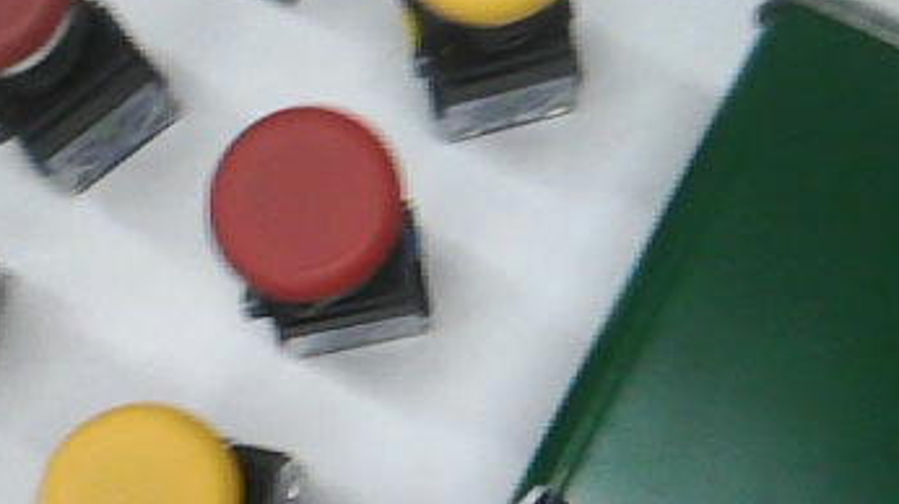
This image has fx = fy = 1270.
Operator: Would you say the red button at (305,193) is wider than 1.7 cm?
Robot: yes
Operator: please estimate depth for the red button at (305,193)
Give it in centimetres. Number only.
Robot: 24.5
